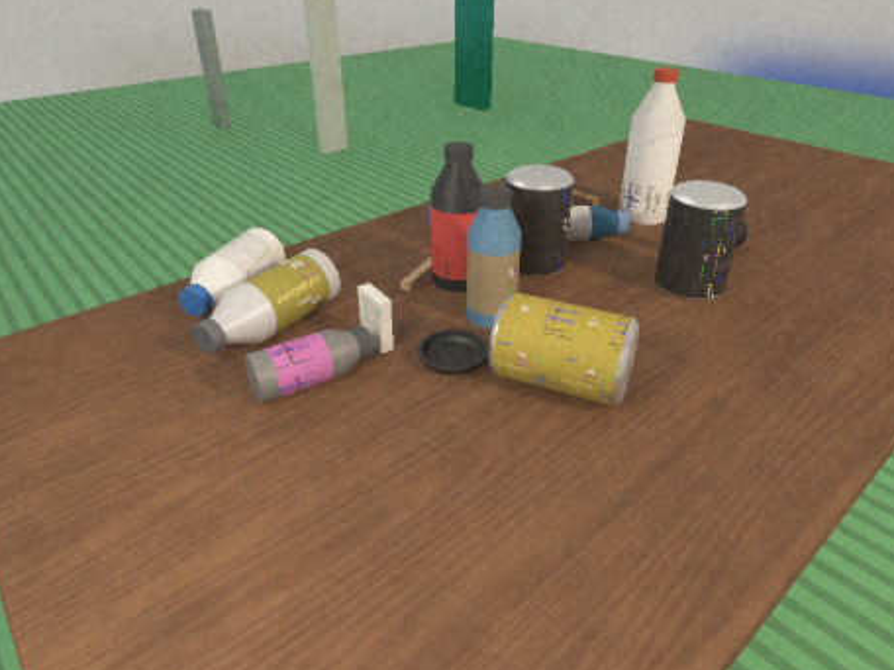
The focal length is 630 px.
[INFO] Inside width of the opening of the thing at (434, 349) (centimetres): 6
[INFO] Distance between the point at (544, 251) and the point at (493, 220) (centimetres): 14
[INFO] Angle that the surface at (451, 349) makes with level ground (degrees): 2
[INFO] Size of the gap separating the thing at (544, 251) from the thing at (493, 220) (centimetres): 6
